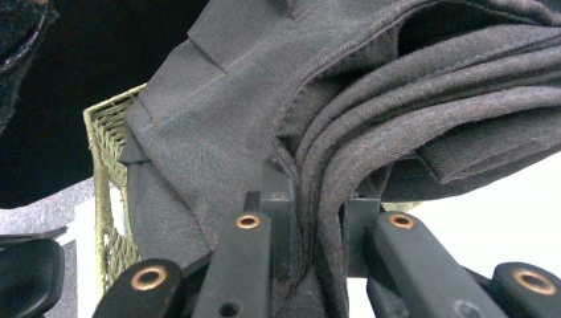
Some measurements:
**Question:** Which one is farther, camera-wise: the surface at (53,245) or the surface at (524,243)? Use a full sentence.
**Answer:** Depth comparison of the surface at (53,245) and the surface at (524,243): the farther is the surface at (53,245).

